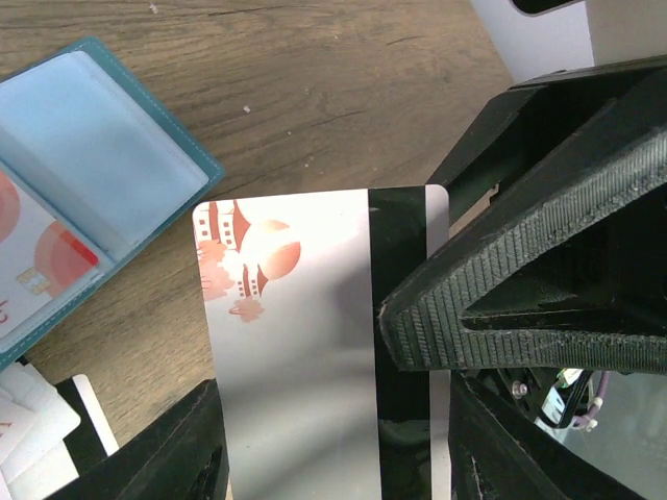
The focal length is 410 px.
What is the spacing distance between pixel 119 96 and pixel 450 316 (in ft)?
0.74

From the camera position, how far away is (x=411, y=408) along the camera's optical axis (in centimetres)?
9.4

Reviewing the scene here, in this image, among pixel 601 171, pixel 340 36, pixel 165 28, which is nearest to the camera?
pixel 601 171

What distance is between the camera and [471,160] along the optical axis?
0.10 meters

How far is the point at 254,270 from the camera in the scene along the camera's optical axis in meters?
0.09

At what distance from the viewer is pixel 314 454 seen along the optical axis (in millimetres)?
97

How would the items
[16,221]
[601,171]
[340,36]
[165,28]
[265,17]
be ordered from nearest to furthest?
[601,171] → [16,221] → [165,28] → [265,17] → [340,36]

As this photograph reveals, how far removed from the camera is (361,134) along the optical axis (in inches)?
13.94

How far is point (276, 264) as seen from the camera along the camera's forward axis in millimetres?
87

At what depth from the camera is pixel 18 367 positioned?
0.576 ft

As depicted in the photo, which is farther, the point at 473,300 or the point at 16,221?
the point at 16,221

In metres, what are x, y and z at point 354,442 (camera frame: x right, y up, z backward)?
(0.004, -0.045, -0.096)

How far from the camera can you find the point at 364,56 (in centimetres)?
38.7

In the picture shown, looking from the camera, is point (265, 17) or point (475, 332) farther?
point (265, 17)

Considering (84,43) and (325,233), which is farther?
(84,43)

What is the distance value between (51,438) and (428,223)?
192mm

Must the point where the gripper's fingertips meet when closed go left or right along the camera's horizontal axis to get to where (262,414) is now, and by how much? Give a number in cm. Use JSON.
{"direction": "left", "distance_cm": 1.8}

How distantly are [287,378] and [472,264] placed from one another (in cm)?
4.8

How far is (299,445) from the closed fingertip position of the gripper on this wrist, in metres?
0.01

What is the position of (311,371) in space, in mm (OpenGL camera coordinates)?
(-6, -27, -92)

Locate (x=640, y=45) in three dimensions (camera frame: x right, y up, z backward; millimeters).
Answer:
(78, 54, -104)

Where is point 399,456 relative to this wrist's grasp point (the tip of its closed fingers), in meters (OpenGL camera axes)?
(0.014, -0.013, -0.001)

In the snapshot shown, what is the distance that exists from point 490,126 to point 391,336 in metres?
0.07

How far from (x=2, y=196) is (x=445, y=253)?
7.92 inches

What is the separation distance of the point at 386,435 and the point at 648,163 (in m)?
0.08

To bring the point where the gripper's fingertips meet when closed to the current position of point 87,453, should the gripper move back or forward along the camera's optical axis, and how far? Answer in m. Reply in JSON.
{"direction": "forward", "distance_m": 0.089}

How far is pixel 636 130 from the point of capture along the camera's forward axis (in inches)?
2.81
